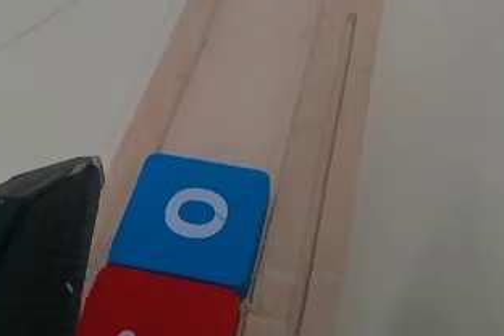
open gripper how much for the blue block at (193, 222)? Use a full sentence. The blue block at (193, 222) is approximately 3.0 centimetres in width.
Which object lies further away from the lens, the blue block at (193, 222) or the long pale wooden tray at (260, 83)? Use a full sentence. Ranking the blue block at (193, 222) and the long pale wooden tray at (260, 83) by depth, the farther comes out as the long pale wooden tray.
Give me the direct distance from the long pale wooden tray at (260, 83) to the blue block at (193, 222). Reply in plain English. Straight-line distance, the long pale wooden tray at (260, 83) to the blue block at (193, 222): 6.1 centimetres.
